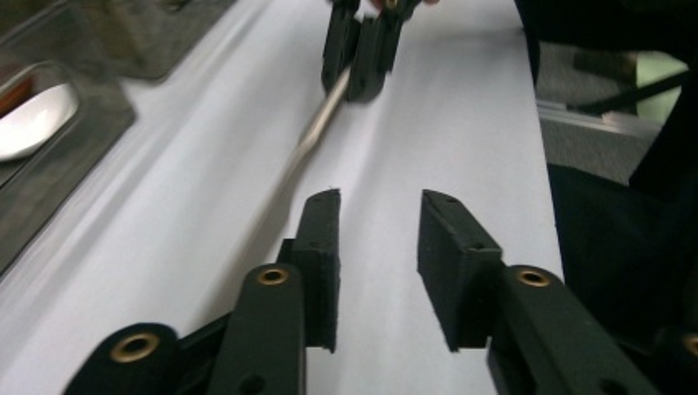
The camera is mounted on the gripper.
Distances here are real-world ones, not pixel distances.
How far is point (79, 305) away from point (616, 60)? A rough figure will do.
distance from point (79, 305) to point (616, 60) is roughly 167 cm
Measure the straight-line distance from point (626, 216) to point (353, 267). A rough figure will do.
The vector from point (626, 216) to point (353, 267) has a length of 25 cm.
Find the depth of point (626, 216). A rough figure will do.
The estimated depth of point (626, 216) from the camera is 29 cm.
